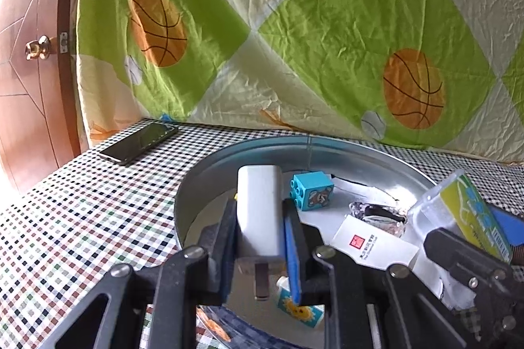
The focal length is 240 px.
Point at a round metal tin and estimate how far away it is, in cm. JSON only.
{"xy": [196, 191], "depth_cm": 23.4}
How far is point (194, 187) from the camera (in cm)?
22.9
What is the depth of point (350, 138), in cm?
48.1
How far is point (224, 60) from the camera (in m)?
0.437
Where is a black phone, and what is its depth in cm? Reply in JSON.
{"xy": [140, 143], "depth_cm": 39.2}
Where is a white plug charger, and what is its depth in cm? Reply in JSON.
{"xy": [259, 214], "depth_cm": 10.2}
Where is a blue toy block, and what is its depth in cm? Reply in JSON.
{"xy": [313, 191], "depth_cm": 25.9}
